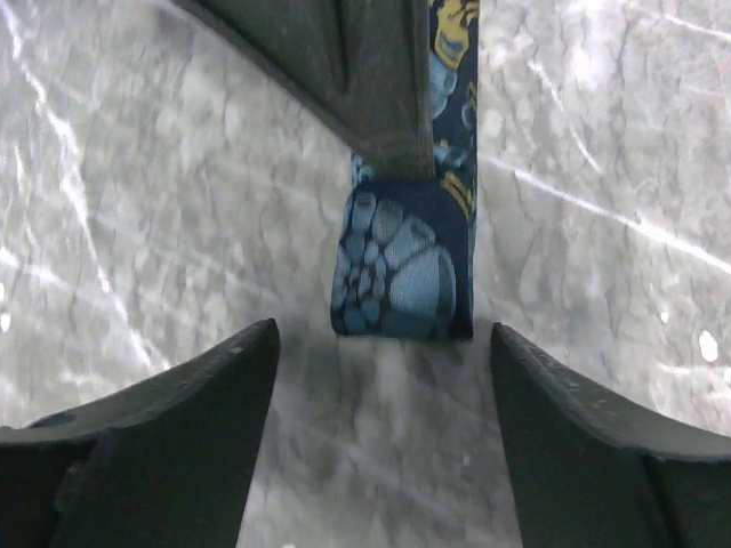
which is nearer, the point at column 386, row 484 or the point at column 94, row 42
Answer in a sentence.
I'd say the point at column 386, row 484.
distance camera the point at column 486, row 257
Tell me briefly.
Close to 156mm.
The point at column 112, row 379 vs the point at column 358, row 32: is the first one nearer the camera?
No
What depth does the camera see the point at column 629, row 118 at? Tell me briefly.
Maybe 159mm.
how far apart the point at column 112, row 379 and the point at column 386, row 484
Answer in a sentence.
It comes to 94mm.
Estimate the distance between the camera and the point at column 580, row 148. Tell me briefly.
Depth: 159mm.
